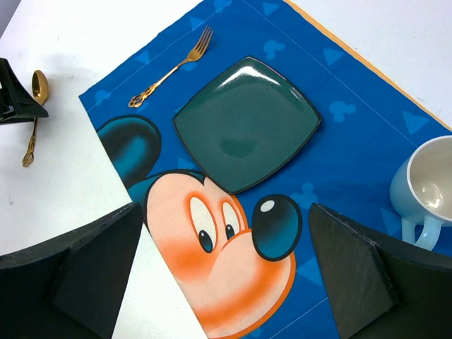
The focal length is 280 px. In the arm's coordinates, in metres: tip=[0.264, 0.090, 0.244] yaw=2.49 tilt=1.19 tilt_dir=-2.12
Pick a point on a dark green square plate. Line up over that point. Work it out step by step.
Dark green square plate: at (248, 121)
Spot straight below the gripper: (272, 239)
Gap right in the image: about -0.025 m
Gap up in the image: about 0.172 m
Image right, in the arm's axes = (cos(yaw), sin(yaw)) = (cos(2.49), sin(2.49)) = (-0.795, 0.606)
Image up, in the arm's axes = (-sin(yaw), cos(yaw)) = (-0.606, -0.795)
Move = gap right * image right + gap up * image up = -0.025 * (-0.795, 0.606) + 0.172 * (-0.606, -0.795) = (-0.084, -0.152) m
New position = tip + move = (0.264, 0.090) + (-0.084, -0.152) = (0.180, -0.062) m
Distance to move = sqrt((-0.084)^2 + (-0.152)^2) = 0.174 m
Lined up before moving (within 0.02 m)? 0.174 >= 0.02, so no
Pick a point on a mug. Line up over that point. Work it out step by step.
Mug: at (421, 185)
Spot straight below the gripper: (272, 239)
Gap right in the image: about 0.185 m
Gap up in the image: about 0.061 m
Image right, in the arm's axes = (cos(yaw), sin(yaw)) = (cos(2.49), sin(2.49)) = (-0.795, 0.606)
Image up, in the arm's axes = (-sin(yaw), cos(yaw)) = (-0.606, -0.795)
Move = gap right * image right + gap up * image up = 0.185 * (-0.795, 0.606) + 0.061 * (-0.606, -0.795) = (-0.184, 0.064) m
New position = tip + move = (0.264, 0.090) + (-0.184, 0.064) = (0.080, 0.154) m
Distance to move = sqrt((-0.184)^2 + 0.064^2) = 0.195 m
Lined up before moving (within 0.02 m)? 0.195 >= 0.02, so no
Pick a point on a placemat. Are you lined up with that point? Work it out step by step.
Placemat: at (372, 127)
Spot straight below the gripper: (272, 239)
Gap right in the image: about 0.145 m
Gap up in the image: about 0.147 m
Image right, in the arm's axes = (cos(yaw), sin(yaw)) = (cos(2.49), sin(2.49)) = (-0.795, 0.606)
Image up, in the arm's axes = (-sin(yaw), cos(yaw)) = (-0.606, -0.795)
Move = gap right * image right + gap up * image up = 0.145 * (-0.795, 0.606) + 0.147 * (-0.606, -0.795) = (-0.204, -0.029) m
New position = tip + move = (0.264, 0.090) + (-0.204, -0.029) = (0.060, 0.061) m
Distance to move = sqrt((-0.204)^2 + (-0.029)^2) = 0.206 m
Lined up (within 0.02 m)? 0.206 >= 0.02, so no
